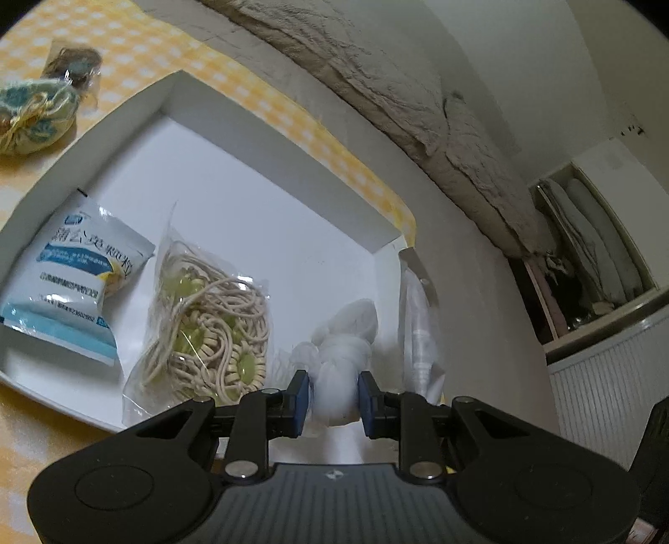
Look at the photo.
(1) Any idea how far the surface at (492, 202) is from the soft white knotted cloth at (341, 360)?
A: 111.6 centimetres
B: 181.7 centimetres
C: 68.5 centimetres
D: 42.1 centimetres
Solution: A
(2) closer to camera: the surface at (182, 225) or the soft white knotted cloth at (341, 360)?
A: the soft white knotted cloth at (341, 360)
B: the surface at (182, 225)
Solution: A
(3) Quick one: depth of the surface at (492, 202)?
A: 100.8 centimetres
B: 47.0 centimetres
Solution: A
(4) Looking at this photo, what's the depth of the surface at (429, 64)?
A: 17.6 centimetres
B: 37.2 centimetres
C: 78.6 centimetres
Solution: C
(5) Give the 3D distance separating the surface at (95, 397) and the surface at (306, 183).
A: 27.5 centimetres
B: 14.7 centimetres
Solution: A
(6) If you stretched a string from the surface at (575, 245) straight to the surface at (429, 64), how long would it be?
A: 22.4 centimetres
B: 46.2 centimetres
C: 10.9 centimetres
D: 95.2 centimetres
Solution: D
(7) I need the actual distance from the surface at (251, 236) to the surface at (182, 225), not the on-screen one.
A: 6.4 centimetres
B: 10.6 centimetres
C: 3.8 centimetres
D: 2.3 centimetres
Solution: A
